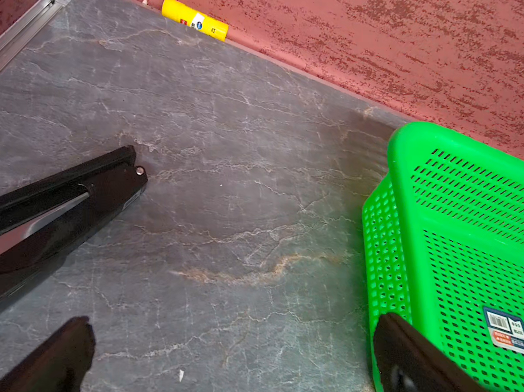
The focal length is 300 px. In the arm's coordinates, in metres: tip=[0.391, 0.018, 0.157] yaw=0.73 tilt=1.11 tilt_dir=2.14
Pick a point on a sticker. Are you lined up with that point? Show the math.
Sticker: at (506, 327)
Spot straight below the gripper: (169, 360)
Error right in the image ≈ 0.351 m
Error up in the image ≈ 0.034 m
Image right, in the arm's axes = (cos(yaw), sin(yaw)) = (cos(0.73), sin(0.73)) = (0.745, 0.667)
Image up, in the arm's axes = (-sin(yaw), cos(yaw)) = (-0.667, 0.745)
Move = error right · image right + error up · image up = 0.351 · (0.745, 0.667) + 0.034 · (-0.667, 0.745) = (0.239, 0.259) m
Goal = tip + move = (0.391, 0.018) + (0.239, 0.259) = (0.630, 0.277) m
Length of the move = √(0.239² + 0.259²) = 0.352 m
Lined up (within 0.02 m)? 0.352 ≥ 0.02, so no
